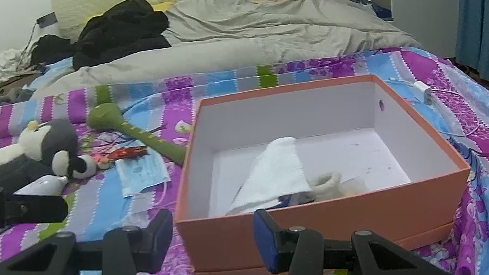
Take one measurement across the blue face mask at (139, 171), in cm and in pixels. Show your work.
Actual span ≈ 9.4 cm
Endpoints: (120, 179), (164, 163)
Span in the image = √((164 − 120)² + (179 − 163)²) = 47 px
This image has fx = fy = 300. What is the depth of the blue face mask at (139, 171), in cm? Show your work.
Depth = focal length × actual span ÷ span in the image = 300 × 9.4 ÷ 47 = 60.0 cm
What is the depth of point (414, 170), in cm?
39.0
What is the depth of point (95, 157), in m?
0.64
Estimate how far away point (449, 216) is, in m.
0.28
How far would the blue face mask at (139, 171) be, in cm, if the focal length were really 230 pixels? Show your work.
Depth = focal length × actual span ÷ span in the image = 230 × 9.4 ÷ 47 = 46.0 cm
